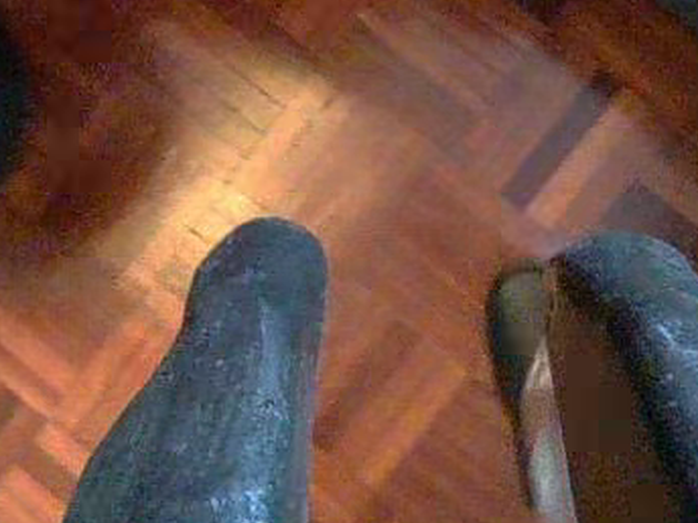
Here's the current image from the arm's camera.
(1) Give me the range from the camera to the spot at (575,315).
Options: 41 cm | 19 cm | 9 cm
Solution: 9 cm
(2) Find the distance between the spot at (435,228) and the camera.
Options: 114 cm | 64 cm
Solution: 64 cm
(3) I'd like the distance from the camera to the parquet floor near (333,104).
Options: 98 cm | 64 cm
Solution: 64 cm
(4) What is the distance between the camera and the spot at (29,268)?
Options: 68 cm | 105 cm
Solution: 68 cm
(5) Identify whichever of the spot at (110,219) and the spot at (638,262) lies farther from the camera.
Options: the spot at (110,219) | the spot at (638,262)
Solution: the spot at (110,219)
